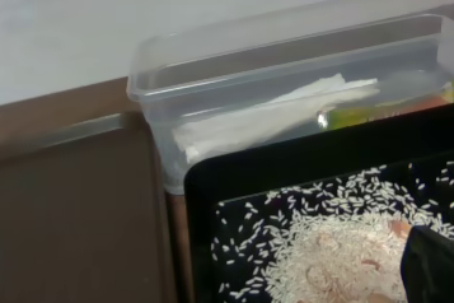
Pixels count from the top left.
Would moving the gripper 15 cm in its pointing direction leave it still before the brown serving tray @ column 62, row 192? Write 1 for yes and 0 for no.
1

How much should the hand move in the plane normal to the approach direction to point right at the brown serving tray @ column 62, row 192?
left 13.1 cm, down 17.2 cm

